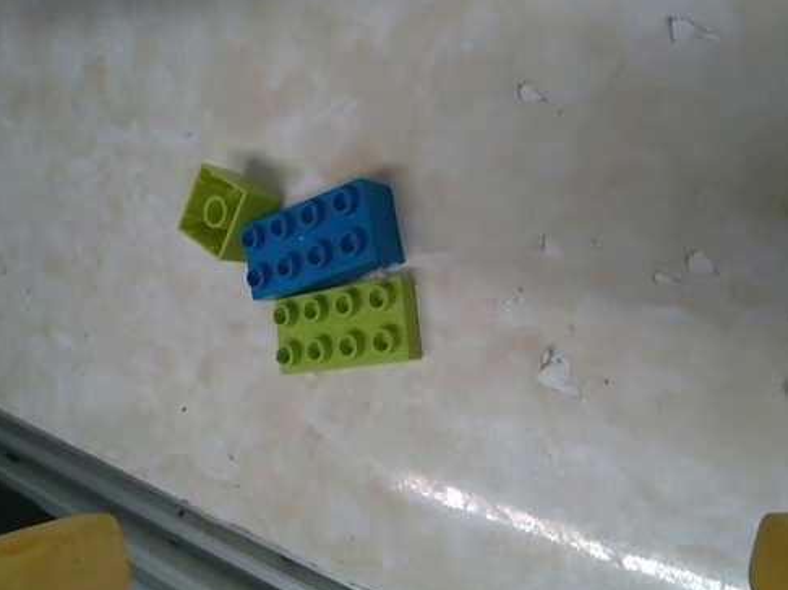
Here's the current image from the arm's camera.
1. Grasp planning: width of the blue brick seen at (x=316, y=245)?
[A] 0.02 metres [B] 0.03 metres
[B]
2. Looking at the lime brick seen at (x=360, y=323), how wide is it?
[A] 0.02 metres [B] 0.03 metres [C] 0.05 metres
[B]
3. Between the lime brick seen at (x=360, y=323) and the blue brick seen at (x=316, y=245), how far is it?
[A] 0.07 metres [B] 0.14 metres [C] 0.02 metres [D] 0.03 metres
[D]
